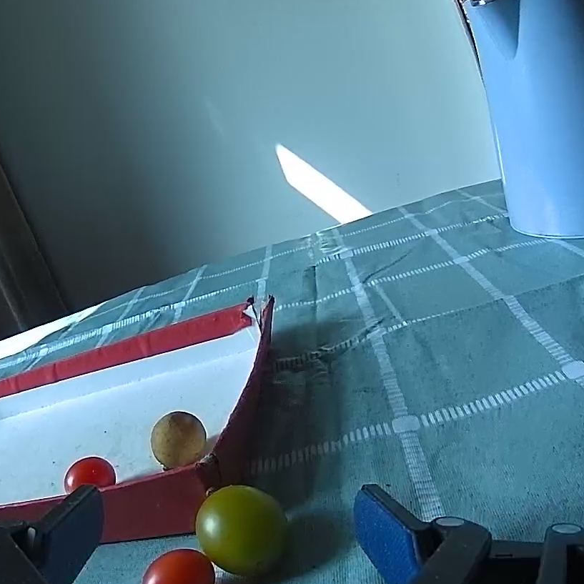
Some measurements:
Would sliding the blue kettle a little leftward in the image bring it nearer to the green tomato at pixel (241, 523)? yes
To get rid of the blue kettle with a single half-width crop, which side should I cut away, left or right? right
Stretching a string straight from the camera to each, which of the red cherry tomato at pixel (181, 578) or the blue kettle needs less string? the red cherry tomato
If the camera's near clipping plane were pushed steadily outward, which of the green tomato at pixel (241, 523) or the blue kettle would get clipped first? the green tomato
